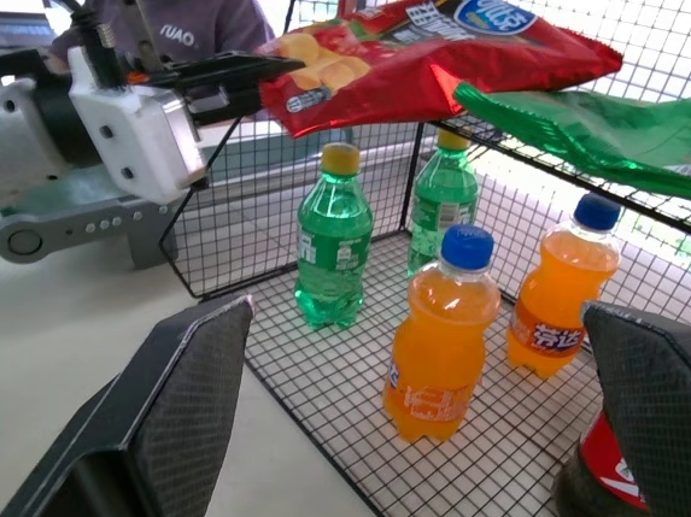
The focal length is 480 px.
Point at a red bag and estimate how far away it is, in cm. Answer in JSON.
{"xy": [390, 63], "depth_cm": 26.1}
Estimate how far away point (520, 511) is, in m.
0.30
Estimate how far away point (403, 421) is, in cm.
33.1
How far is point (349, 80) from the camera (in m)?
0.26
